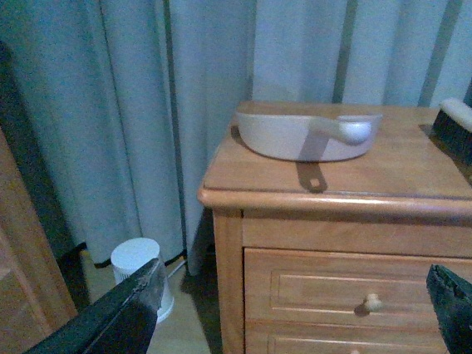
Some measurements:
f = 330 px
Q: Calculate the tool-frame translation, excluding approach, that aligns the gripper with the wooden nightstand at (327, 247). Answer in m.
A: You'd move 0.073 m to the right and 0.196 m down.
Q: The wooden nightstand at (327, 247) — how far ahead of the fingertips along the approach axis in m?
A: About 0.269 m, forward only.
